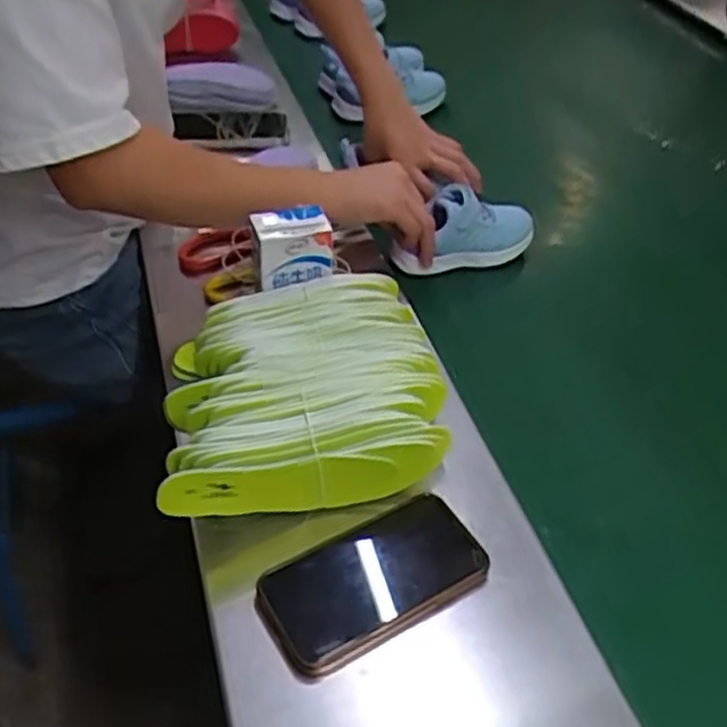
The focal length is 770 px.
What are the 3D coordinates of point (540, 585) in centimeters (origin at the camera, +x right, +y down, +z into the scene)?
(12.2, 15.3, 52.9)

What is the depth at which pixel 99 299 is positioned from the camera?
778 mm

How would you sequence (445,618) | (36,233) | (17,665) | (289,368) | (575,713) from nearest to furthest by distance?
(575,713)
(445,618)
(289,368)
(36,233)
(17,665)

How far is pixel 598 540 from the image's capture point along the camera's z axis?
57.0cm

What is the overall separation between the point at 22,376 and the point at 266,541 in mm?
402

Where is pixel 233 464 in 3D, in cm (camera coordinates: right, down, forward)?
(-8.7, 6.7, 51.4)

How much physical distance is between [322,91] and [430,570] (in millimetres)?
844

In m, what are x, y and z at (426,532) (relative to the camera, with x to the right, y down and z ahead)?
(0.046, 0.123, 0.563)

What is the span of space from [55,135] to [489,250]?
46.9cm

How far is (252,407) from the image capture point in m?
0.55

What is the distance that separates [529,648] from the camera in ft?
1.64

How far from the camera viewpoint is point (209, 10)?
1.19m

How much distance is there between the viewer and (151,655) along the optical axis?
4.194 ft

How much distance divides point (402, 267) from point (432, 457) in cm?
31.2

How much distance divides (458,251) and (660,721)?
49.6cm

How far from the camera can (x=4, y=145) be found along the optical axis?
54.4 cm

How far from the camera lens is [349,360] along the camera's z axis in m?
0.59

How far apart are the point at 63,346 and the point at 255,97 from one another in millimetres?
488

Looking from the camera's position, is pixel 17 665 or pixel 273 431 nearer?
pixel 273 431

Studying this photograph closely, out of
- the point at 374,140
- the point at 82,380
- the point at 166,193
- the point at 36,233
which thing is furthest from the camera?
the point at 374,140

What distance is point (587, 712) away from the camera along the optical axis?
1.545 ft

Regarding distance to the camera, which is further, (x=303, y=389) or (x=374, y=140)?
(x=374, y=140)

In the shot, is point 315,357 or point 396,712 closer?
point 396,712
